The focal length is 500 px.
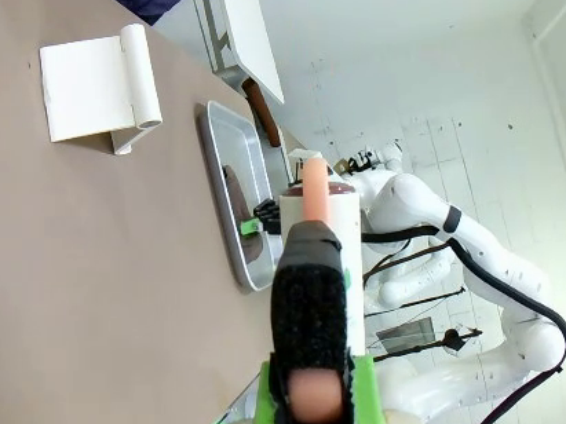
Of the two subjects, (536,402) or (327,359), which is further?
(536,402)

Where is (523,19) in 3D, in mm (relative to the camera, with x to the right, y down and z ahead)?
(1972, -1662, 3633)

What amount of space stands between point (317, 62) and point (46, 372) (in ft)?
13.620

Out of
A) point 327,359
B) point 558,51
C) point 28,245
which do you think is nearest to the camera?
point 327,359

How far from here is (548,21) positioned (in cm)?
321.6

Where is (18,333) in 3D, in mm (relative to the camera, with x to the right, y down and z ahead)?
(-207, 89, 342)

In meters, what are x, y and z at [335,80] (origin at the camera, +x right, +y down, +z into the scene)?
(0.437, -1.140, 4.176)

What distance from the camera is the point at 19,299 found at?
1.165 ft

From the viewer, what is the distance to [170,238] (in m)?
0.653

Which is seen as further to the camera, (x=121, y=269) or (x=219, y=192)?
(x=219, y=192)

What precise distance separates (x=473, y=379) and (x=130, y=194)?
0.779m

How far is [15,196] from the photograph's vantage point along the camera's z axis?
1.250ft

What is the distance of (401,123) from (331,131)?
1.971ft

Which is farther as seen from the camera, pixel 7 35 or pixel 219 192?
pixel 219 192

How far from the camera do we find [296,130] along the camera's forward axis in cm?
430.0

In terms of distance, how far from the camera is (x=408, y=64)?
3.993m

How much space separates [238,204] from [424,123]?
3310 millimetres

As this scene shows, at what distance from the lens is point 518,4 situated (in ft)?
11.173

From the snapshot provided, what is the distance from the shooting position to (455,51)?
12.716 ft

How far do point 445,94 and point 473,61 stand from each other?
14.94 inches

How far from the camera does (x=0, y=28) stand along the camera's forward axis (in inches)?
15.54

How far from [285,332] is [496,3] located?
13.251 feet

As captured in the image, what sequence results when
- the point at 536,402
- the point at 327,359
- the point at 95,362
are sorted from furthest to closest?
the point at 536,402, the point at 95,362, the point at 327,359
